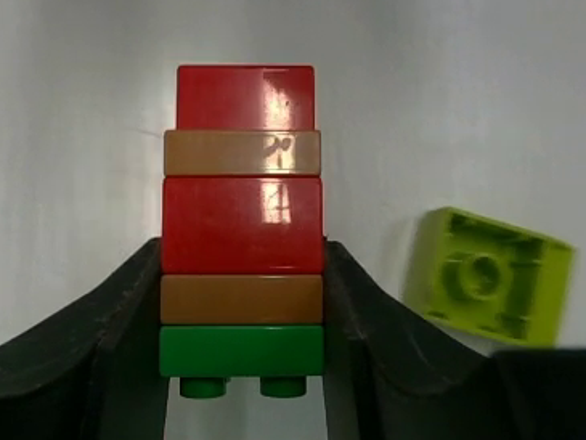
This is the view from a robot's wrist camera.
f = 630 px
Would a person carrying the green lego at <488, 278> over to the green brick at <193, 350> have to move it toward the right or the left side of the photo?
Left
Hey, can you tell me if the green lego at <488, 278> is wider than 24 mm? Yes or no?
Yes
To be at the green brick at <193, 350>, must the green lego at <488, 278> go farther from the camera or closer to it?
Closer
